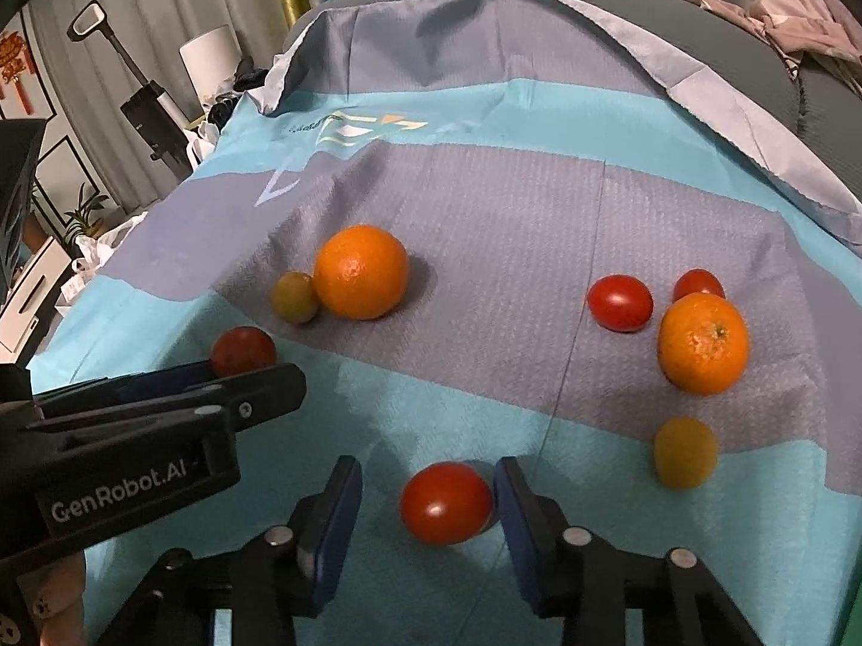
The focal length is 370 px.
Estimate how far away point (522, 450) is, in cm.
13.5
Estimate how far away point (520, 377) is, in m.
0.152
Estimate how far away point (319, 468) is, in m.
0.143
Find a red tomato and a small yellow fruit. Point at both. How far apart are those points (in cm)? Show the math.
Red tomato: at (446, 503), depth ≈ 10.7 cm
Small yellow fruit: at (685, 453), depth ≈ 10.3 cm
Gap in the image plane ≈ 8.4 cm
Depth gap = 10.7 - 10.3 = 0.4 cm
Straight-line distance = sqrt(gap in the image plane^2 + depth gap^2) = sqrt(8.4^2 + 0.4^2) = 8.4 cm
